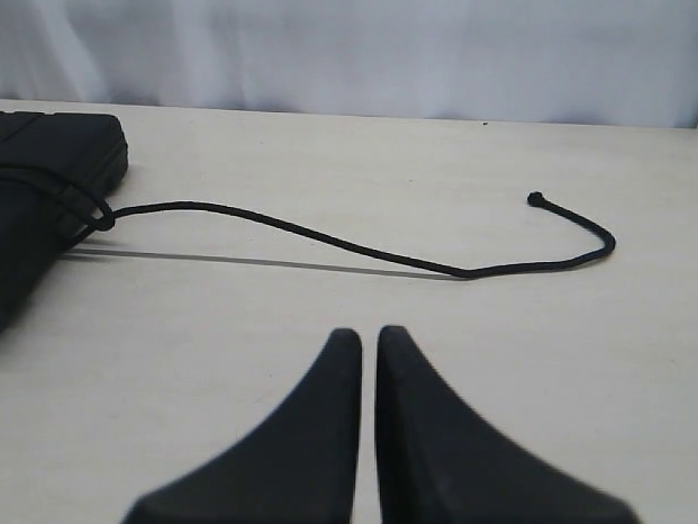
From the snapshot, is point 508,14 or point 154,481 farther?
point 508,14

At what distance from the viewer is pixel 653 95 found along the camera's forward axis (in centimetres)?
66.0

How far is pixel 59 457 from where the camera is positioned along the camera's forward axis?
30.2 cm

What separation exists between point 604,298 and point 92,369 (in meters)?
0.361

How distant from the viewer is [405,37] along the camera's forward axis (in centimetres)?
63.3

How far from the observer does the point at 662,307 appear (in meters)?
0.416

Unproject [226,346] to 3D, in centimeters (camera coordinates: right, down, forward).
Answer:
(-8.1, 5.6, 36.9)

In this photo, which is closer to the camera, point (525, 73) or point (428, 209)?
point (428, 209)

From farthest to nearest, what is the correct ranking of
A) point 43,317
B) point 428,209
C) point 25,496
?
1. point 428,209
2. point 43,317
3. point 25,496

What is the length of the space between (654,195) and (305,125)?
387 millimetres

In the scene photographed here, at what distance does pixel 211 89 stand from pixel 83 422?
0.484 metres

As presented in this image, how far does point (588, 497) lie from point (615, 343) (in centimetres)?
36.0

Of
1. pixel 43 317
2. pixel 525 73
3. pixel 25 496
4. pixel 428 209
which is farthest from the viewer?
pixel 525 73

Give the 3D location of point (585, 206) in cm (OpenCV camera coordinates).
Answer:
(22.5, -5.3, 52.9)

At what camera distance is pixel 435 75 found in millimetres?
659

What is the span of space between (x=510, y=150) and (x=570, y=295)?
252mm

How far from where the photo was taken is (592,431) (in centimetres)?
32.6

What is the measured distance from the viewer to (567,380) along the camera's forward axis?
14.02 inches

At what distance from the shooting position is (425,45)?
2.088 ft

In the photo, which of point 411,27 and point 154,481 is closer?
point 154,481

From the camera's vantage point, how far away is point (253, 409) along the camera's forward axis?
12.94 inches

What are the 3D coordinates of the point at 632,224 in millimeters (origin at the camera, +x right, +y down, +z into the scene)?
(258, -35, 506)

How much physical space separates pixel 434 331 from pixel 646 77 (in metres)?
0.470
